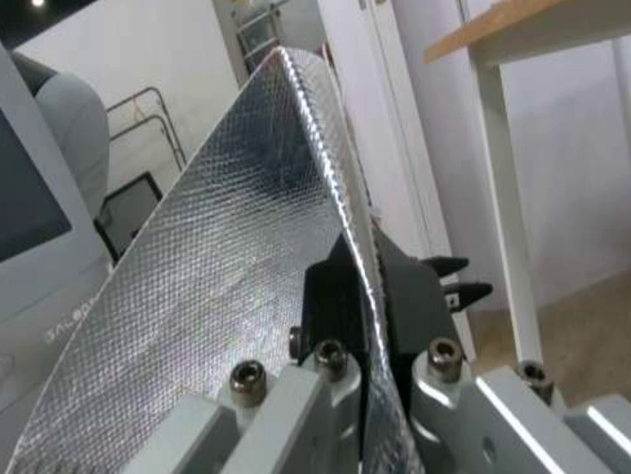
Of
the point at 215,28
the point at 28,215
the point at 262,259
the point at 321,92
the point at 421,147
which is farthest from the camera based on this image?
the point at 215,28

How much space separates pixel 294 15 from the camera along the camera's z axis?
4.709 m

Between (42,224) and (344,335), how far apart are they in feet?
0.926

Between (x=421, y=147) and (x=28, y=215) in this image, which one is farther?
(x=421, y=147)

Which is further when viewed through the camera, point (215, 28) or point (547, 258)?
point (215, 28)

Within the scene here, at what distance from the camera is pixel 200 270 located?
0.166 m

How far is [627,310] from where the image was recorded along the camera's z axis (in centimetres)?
115.4

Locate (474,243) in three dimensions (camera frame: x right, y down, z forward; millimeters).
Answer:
(532, 17, 1369)

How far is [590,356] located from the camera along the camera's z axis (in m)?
1.084

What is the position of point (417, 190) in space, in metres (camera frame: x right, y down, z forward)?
(0.281, -0.095, 1.128)

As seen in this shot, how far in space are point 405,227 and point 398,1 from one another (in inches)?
18.99

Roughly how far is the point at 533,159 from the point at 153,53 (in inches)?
104.38

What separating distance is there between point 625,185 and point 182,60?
107.24 inches

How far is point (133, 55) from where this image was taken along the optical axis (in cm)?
301.3

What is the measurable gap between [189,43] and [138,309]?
3127mm

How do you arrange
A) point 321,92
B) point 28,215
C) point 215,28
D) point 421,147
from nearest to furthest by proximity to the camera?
point 321,92 < point 28,215 < point 421,147 < point 215,28

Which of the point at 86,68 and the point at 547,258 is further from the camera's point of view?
the point at 86,68

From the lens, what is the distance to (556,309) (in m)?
1.299

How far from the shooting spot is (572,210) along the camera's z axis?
126.5 centimetres

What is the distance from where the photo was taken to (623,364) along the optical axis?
101.7 cm

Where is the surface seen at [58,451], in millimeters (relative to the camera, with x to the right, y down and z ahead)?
(-94, 59, 155)

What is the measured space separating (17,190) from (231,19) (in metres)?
3.418

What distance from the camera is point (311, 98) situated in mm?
129
